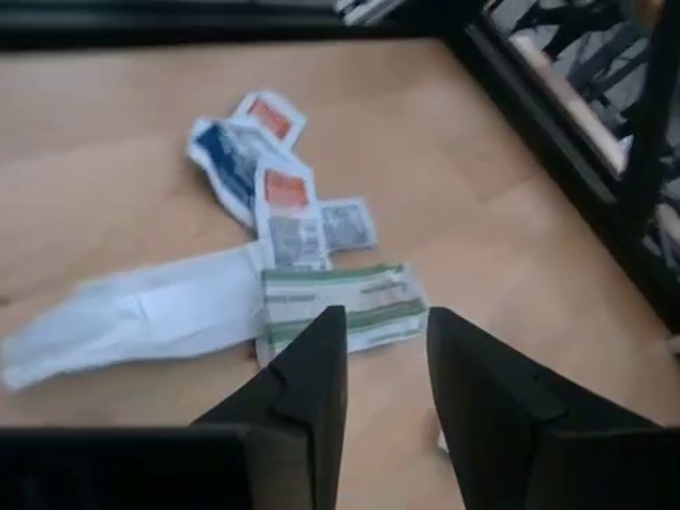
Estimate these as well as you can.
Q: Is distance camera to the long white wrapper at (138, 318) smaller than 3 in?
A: No
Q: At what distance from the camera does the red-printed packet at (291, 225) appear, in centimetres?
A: 19.2 cm
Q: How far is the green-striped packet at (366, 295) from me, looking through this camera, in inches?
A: 7.8 in
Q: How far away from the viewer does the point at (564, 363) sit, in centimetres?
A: 25.5 cm
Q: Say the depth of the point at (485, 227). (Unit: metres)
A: 0.280 m
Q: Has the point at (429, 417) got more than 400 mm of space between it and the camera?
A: No
